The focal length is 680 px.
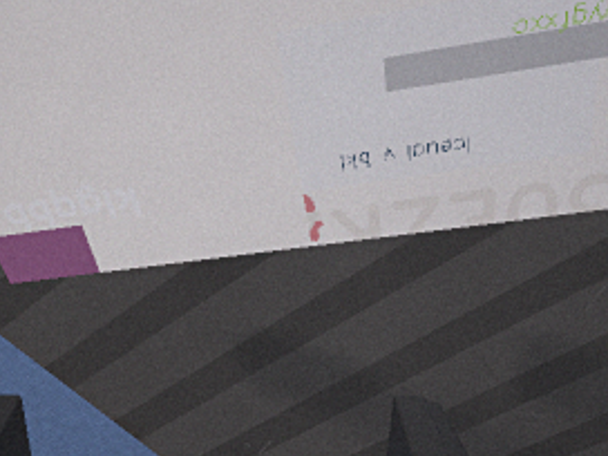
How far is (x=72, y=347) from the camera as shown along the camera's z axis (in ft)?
0.63

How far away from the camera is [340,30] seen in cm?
14.7

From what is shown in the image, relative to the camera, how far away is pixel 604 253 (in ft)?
0.57

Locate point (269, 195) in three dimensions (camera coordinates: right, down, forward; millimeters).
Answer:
(-8, -8, 167)

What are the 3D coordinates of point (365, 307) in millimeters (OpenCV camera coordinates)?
(17, 22, 184)

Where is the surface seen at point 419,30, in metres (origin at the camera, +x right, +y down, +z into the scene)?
(0.023, -0.040, 0.148)

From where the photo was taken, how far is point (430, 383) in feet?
0.65

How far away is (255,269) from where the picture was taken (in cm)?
17.8

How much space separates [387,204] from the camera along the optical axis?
0.552 feet

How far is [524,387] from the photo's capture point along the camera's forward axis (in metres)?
0.20

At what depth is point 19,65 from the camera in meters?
0.15

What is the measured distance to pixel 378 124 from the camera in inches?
6.21
